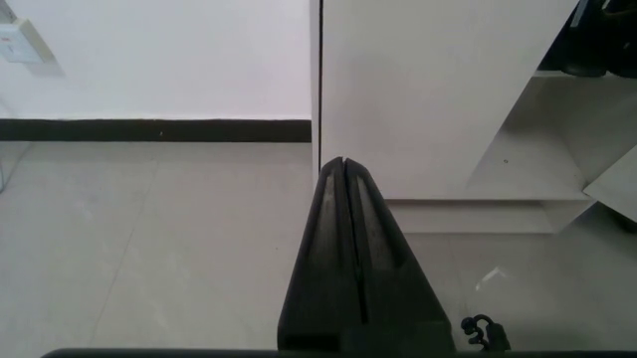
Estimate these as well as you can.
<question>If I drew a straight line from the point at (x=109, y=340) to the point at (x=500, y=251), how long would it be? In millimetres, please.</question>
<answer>758 millimetres.</answer>
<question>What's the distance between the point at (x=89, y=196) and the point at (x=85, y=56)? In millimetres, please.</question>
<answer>301 millimetres.</answer>
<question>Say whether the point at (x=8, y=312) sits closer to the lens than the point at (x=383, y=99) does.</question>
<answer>No.</answer>
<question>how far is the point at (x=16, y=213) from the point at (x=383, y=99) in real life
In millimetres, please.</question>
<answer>814 millimetres.</answer>
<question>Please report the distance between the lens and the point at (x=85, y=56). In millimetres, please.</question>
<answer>639 millimetres.</answer>
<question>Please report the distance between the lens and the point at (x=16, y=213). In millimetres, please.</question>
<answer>694 millimetres.</answer>
